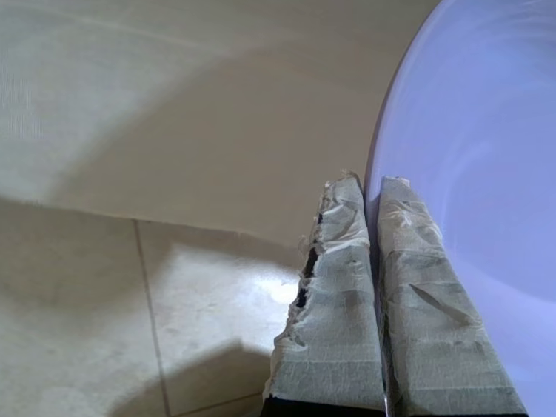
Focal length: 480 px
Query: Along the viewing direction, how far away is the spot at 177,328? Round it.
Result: 64 cm.
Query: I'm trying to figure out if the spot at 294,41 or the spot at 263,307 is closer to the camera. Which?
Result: The spot at 294,41.
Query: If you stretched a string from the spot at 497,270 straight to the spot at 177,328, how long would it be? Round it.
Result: 54 cm.
